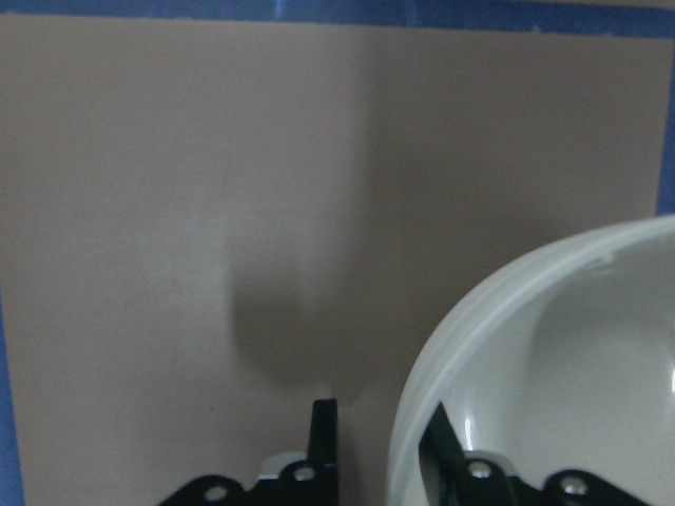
How far away does the bowl at pixel (569, 369) sit from the point where this was shot (cm)? Roughly is fine. Digits only.
17
How much distance separates the camera from the point at (236, 175) (cm)? Roughly is fine. Digits only.
16
11 cm: is the point at (398, 339) farther than that from the camera?
yes
At what distance from the camera does the point at (108, 256) appear (cm)? Roughly is fine. Digits only.
17
What's the distance from my viewpoint to the point at (101, 144) (cm)? Roughly is fine. Digits only.
16
I'd like to know the distance between the bowl at pixel (569, 369) and the point at (398, 339). (in cm) Roughly is fine. Digits only.
6
Length of the straight line joining the point at (108, 256) and the point at (101, 144) (cm)? Roughly is fine. Digits only.
4
Range to the point at (62, 406) (cm)? Roughly is fine. Digits only.
17
